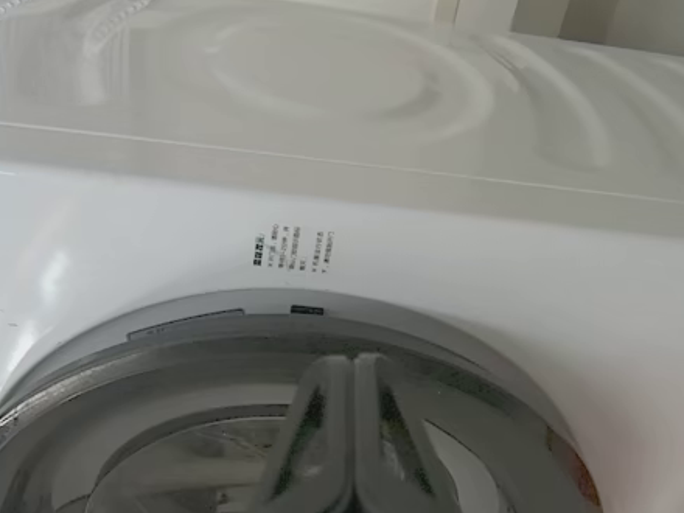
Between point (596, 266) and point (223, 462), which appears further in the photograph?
point (223, 462)

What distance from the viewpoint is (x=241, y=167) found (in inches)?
17.54

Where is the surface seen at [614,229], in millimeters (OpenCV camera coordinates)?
(155, -15, 440)

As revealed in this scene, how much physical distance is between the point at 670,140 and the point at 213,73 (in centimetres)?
33.5

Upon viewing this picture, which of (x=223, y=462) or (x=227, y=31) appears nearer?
(x=223, y=462)

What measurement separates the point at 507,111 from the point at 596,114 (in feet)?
0.232

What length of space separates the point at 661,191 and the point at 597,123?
0.354 ft

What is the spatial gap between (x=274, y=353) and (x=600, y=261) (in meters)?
0.197

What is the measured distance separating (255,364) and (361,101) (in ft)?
0.706

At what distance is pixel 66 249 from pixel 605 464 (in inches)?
15.29

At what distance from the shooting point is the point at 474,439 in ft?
1.543

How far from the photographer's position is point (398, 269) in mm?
452

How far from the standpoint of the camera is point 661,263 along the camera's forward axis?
1.475 ft

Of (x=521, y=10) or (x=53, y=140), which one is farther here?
(x=521, y=10)

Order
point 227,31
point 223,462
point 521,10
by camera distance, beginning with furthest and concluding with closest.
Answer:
point 521,10 > point 227,31 > point 223,462

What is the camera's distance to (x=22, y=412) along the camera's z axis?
0.464 meters

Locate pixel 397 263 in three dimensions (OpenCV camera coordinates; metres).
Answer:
(0.032, 0.004, 0.450)

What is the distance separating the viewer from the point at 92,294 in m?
0.460

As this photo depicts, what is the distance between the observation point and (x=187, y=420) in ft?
1.589

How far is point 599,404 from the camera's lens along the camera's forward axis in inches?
19.98

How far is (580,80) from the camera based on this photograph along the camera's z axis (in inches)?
25.47

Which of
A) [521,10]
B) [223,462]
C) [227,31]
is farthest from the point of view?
[521,10]

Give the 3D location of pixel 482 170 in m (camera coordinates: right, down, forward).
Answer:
(0.086, -0.053, 0.476)
